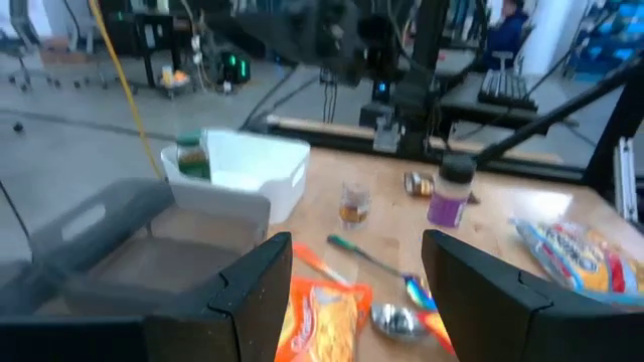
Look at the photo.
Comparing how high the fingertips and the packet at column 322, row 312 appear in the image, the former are higher.
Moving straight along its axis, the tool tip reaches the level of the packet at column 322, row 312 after 14.4 cm.
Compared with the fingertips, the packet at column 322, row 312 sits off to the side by 1.3 cm to the left.
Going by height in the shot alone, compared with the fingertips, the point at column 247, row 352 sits lower.
